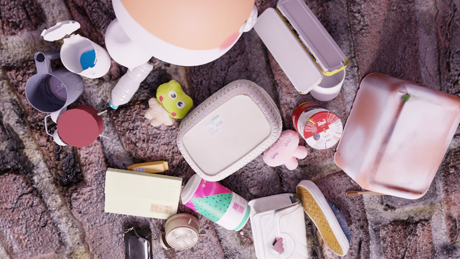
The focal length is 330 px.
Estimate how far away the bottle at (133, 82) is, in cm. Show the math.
Endpoints: (148, 61), (113, 109)
Real size ~ 13.3 cm
Size in the image = sqrt((148 - 113)**2 + (109 - 61)**2) = 59 px
Distance = focal length * real size / size in the image = 330 * 13.3 / 59 = 74.4 cm
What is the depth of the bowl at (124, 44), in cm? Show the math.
Endpoints: (108, 25), (144, 63)
Real size ~ 11.1 cm
Size in the image = sqrt((144 - 108)**2 + (63 - 25)**2) = 52 px
Distance = focal length * real size / size in the image = 330 * 11.1 / 52 = 70.4 cm
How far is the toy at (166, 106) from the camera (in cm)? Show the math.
Endpoints: (145, 117), (181, 87)
Real size ~ 11.1 cm
Size in the image = sqrt((181 - 145)**2 + (117 - 87)**2) = 47 px
Distance = focal length * real size / size in the image = 330 * 11.1 / 47 = 77.9 cm
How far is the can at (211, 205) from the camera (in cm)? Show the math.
Endpoints: (185, 184), (247, 220)
Real size ~ 17.9 cm
Size in the image = sqrt((247 - 185)**2 + (220 - 184)**2) = 72 px
Distance = focal length * real size / size in the image = 330 * 17.9 / 72 = 82.0 cm
